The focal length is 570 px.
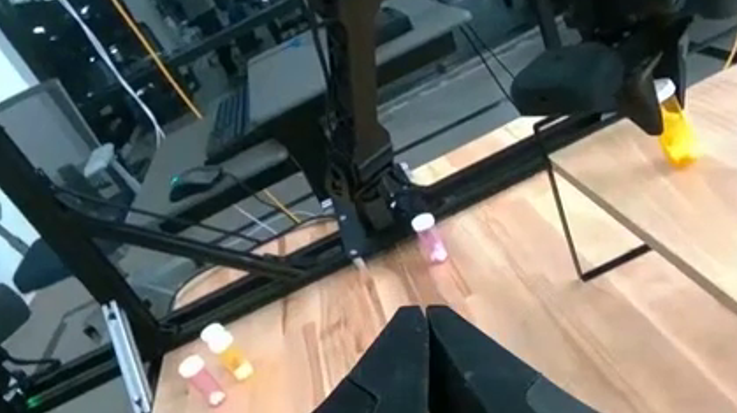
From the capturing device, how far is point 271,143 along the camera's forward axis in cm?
116.5

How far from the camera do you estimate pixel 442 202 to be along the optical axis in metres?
0.796

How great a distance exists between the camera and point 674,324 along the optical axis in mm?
484

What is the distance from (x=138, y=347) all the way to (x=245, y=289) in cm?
16.3

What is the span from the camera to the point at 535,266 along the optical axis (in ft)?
2.049

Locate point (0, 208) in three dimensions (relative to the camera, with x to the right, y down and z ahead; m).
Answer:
(-1.592, 0.008, 2.484)

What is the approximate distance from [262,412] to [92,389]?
0.346 m

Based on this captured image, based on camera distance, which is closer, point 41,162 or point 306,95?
point 306,95

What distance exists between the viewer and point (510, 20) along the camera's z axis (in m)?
3.709

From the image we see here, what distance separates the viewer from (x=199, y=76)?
3612mm

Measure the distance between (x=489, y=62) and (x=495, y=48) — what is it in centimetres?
15.0

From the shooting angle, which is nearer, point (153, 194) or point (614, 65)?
point (614, 65)

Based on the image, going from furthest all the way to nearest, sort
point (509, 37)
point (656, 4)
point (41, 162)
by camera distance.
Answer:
1. point (509, 37)
2. point (41, 162)
3. point (656, 4)

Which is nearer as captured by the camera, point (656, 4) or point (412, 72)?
point (656, 4)

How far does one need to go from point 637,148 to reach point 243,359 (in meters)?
0.485

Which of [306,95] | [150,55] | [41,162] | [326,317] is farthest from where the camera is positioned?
[150,55]

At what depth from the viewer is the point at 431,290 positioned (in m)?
0.666

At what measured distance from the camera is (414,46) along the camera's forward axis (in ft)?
3.491

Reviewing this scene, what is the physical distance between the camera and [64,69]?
3.456 metres

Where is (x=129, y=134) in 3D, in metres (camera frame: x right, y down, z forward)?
(-1.429, -0.430, 3.451)

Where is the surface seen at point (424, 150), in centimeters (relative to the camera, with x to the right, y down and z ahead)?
(30.0, -29.6, 303.8)

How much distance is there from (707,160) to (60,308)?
11.420ft

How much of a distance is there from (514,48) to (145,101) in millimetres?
2337
